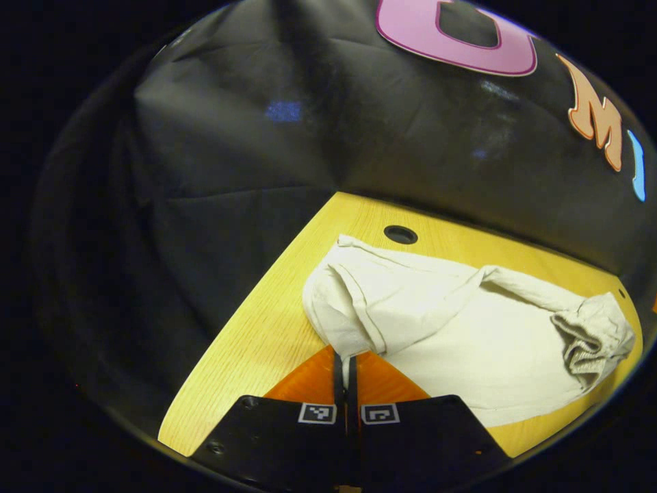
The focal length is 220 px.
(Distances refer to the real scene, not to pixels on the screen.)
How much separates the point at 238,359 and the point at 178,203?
14.63 inches

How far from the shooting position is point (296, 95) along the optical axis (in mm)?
298

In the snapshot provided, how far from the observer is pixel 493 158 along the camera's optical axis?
27.7 centimetres

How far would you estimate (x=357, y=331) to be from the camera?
156mm

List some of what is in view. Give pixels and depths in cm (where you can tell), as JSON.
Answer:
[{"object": "bunched elastic waist", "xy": [596, 335]}, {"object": "wooden table", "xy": [254, 342], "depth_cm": 16.6}, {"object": "trousers", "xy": [459, 329], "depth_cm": 16.8}]

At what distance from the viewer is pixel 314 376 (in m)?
0.095

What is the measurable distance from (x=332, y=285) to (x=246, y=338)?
10.2 cm

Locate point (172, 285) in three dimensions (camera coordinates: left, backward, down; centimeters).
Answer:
(40.0, -44.4, 10.8)

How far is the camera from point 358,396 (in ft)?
0.252

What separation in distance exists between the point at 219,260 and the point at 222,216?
122 mm

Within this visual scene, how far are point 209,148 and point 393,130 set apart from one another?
0.331 m

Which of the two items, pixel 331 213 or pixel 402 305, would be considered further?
pixel 331 213

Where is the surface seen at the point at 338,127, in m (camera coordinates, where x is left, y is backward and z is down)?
(-0.013, -0.339, -0.242)

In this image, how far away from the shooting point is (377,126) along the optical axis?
318 mm

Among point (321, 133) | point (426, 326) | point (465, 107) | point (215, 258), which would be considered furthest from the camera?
point (215, 258)

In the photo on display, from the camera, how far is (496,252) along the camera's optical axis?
0.316 metres

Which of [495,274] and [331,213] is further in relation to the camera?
[331,213]

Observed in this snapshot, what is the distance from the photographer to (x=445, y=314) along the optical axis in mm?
179
